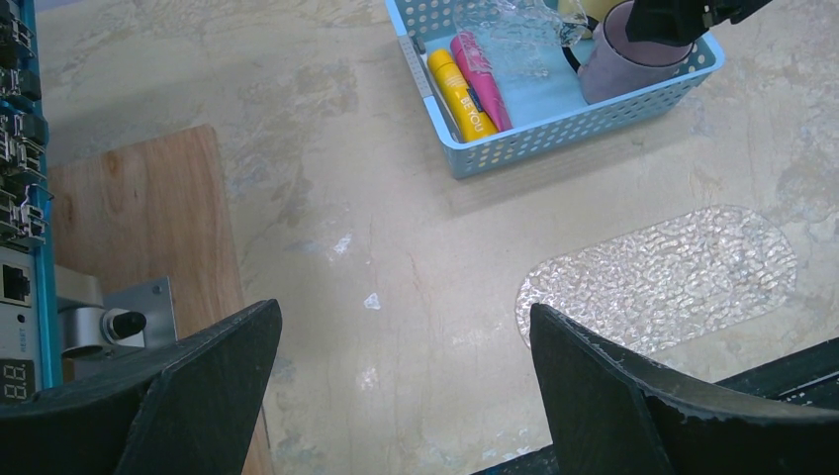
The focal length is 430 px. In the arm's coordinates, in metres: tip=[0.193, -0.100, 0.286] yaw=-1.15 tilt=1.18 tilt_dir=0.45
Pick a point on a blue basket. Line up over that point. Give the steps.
Blue basket: pixel (554, 119)
Spot straight below the gripper: (430, 361)
Offset right in the picture: about 0.119 m
Offset up in the picture: about 0.215 m
Picture right, in the arm's axes = (cos(yaw), sin(yaw)) = (cos(-1.15), sin(-1.15)) = (0.408, -0.913)
Picture up, in the arm's axes = (-sin(yaw), cos(yaw)) = (0.913, 0.408)
Move = offset right * picture right + offset up * picture up = 0.119 * (0.408, -0.913) + 0.215 * (0.913, 0.408) = (0.245, -0.021) m
New position = tip + move = (0.193, -0.100) + (0.245, -0.021) = (0.438, -0.121) m
Length of the move = sqrt(0.245^2 + (-0.021)^2) = 0.246 m
Lined up to begin with (within 0.02 m)? 0.246 >= 0.02, so no
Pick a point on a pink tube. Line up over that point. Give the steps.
Pink tube: pixel (479, 78)
Spot straight below the gripper: (430, 361)
Offset right in the picture: about 0.055 m
Offset up in the picture: about 0.302 m
Picture right, in the arm's axes = (cos(yaw), sin(yaw)) = (cos(-1.15), sin(-1.15)) = (0.408, -0.913)
Picture up, in the arm's axes = (-sin(yaw), cos(yaw)) = (0.913, 0.408)
Move = offset right * picture right + offset up * picture up = 0.055 * (0.408, -0.913) + 0.302 * (0.913, 0.408) = (0.298, 0.073) m
New position = tip + move = (0.193, -0.100) + (0.298, 0.073) = (0.491, -0.027) m
Length of the move = sqrt(0.298^2 + 0.073^2) = 0.307 m
Lined up to begin with (within 0.02 m)? 0.307 >= 0.02, so no
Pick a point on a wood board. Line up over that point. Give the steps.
Wood board: pixel (140, 220)
Spot straight below the gripper: (430, 361)
Offset right in the picture: about -0.313 m
Offset up in the picture: about 0.143 m
Picture right, in the arm's axes = (cos(yaw), sin(yaw)) = (cos(-1.15), sin(-1.15)) = (0.408, -0.913)
Picture up, in the arm's axes = (-sin(yaw), cos(yaw)) = (0.913, 0.408)
Move = offset right * picture right + offset up * picture up = -0.313 * (0.408, -0.913) + 0.143 * (0.913, 0.408) = (0.003, 0.344) m
New position = tip + move = (0.193, -0.100) + (0.003, 0.344) = (0.196, 0.244) m
Length of the move = sqrt(0.003^2 + 0.344^2) = 0.344 m
Lined up to begin with (within 0.02 m)? 0.344 >= 0.02, so no
